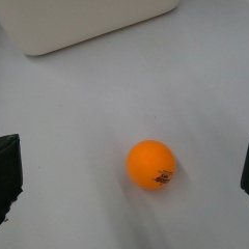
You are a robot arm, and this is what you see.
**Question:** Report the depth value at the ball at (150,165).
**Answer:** 173 mm

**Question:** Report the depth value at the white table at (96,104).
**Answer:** 250 mm

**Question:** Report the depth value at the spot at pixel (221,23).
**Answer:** 308 mm

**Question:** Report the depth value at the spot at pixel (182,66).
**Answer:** 273 mm

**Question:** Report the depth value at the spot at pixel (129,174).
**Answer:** 189 mm

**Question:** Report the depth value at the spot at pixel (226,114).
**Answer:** 234 mm

